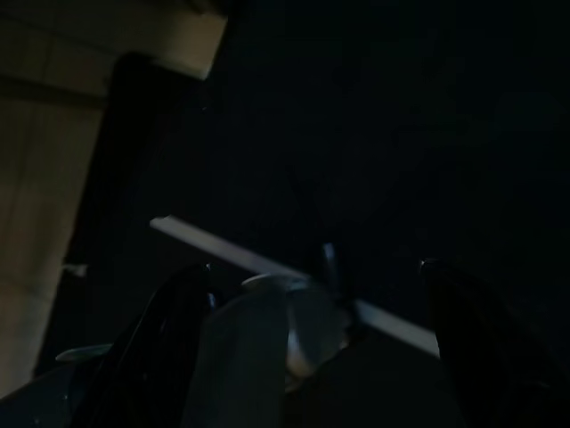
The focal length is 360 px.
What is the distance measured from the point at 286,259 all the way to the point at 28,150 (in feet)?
2.124

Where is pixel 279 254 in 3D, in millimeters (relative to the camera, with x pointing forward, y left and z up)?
(633, 11, -81)

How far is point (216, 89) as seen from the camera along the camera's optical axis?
648mm

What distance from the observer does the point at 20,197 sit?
802mm

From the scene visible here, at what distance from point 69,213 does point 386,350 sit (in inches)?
28.29

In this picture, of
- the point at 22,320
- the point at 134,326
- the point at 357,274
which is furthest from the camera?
the point at 22,320

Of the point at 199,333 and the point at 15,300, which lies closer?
the point at 199,333

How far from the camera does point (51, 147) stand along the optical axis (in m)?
0.786

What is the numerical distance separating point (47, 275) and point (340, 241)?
67.7 cm

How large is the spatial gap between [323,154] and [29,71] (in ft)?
2.280

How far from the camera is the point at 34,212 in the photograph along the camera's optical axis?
2.615 ft

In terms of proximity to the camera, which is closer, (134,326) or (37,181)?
(134,326)

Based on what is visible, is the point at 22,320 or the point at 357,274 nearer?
the point at 357,274

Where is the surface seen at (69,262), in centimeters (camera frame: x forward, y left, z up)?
(74.5, 45.3, -11.3)

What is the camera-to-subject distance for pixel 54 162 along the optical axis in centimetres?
78.0

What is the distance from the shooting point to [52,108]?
796mm

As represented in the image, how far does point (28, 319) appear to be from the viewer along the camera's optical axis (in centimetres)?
82.5

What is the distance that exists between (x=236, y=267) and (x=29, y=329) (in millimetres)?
559

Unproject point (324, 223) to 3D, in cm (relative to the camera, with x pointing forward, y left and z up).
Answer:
(61.2, -6.7, -2.5)

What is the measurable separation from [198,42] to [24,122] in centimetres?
47.9

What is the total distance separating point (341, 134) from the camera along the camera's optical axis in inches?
23.76

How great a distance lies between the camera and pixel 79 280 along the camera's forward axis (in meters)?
0.744

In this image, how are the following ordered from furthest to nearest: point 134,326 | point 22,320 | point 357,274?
point 22,320 → point 357,274 → point 134,326
